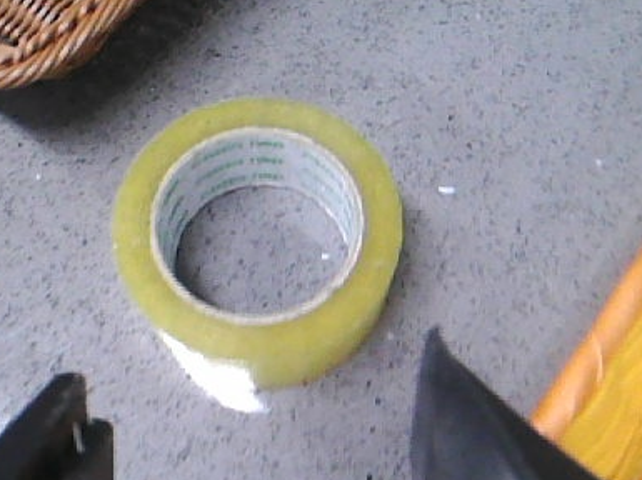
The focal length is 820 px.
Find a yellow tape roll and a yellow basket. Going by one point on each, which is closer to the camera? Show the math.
Yellow tape roll: pixel (232, 145), depth ≈ 33.6 cm
Yellow basket: pixel (609, 405), depth ≈ 27.3 cm
Depths: 27.3 < 33.6
Answer: yellow basket
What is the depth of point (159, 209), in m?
0.318
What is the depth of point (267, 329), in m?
0.294
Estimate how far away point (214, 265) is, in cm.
35.7
